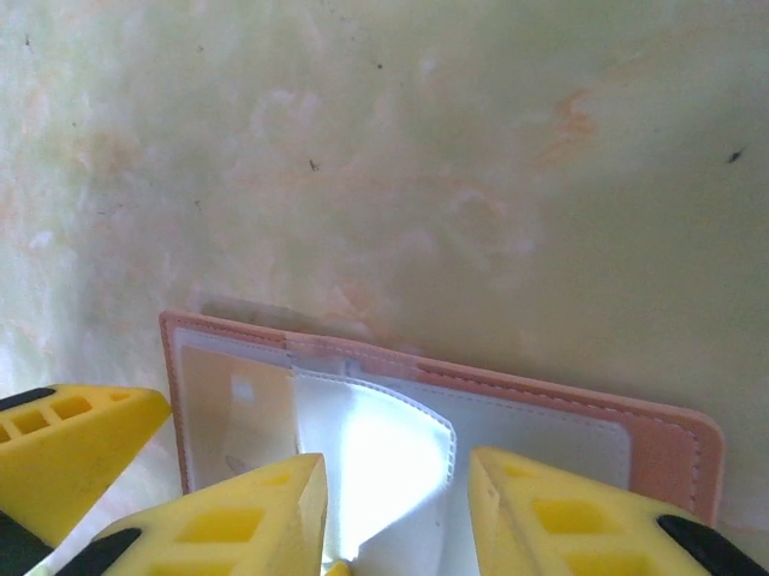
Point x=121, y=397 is 1.7 cm above the floor.
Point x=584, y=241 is 0.0 cm above the floor.
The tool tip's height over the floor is 2.4 cm.
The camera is 9.6 cm above the floor.
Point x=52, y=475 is 4.1 cm above the floor.
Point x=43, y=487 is 4.4 cm above the floor.
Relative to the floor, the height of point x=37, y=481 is 4.5 cm.
